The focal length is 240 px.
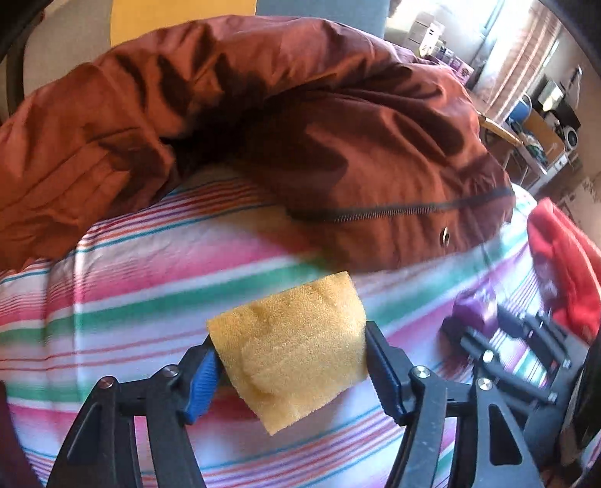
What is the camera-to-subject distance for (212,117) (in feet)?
0.44

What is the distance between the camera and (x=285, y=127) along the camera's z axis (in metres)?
0.14

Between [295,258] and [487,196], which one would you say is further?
[487,196]

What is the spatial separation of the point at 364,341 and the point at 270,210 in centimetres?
10.4

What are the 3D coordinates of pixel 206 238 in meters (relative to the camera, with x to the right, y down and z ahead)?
(-0.060, -0.004, 0.142)

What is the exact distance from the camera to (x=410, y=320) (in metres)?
0.14

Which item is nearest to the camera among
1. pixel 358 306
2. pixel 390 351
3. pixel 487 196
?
pixel 390 351

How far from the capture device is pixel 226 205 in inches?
6.16

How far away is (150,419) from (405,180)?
182mm

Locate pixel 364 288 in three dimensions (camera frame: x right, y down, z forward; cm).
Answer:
(4.2, 2.9, 14.9)

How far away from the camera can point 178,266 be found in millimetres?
130

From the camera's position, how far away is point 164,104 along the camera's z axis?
10.2 cm

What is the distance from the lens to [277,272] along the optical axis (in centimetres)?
14.2

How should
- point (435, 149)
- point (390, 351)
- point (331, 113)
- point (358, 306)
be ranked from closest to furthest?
1. point (390, 351)
2. point (358, 306)
3. point (331, 113)
4. point (435, 149)

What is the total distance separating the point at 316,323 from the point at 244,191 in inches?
4.30

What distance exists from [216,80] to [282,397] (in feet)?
0.55

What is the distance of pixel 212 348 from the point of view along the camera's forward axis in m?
0.09

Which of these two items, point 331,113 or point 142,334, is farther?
point 331,113

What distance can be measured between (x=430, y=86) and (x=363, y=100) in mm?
63

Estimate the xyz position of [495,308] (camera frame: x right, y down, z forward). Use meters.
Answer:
(0.140, 0.042, 0.122)

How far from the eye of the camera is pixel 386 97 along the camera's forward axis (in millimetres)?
132

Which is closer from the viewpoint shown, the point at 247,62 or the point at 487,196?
the point at 247,62

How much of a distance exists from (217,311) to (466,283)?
202 mm
